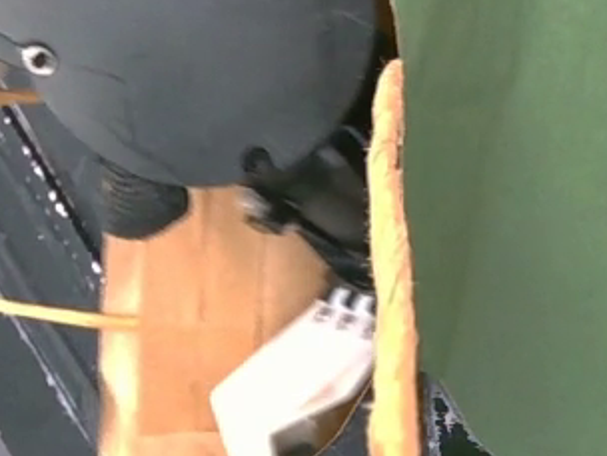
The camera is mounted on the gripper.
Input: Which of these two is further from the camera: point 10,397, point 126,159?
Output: Point 10,397
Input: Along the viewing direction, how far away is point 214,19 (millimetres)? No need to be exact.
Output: 130 mm
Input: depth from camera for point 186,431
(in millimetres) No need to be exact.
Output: 255 mm
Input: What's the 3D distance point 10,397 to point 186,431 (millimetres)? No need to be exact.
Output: 278 mm
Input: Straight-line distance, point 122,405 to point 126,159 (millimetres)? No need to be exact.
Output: 134 mm
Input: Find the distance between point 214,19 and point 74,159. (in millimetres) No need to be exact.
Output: 382 mm
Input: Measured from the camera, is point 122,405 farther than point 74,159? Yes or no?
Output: No
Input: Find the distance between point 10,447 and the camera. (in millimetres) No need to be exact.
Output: 494 mm
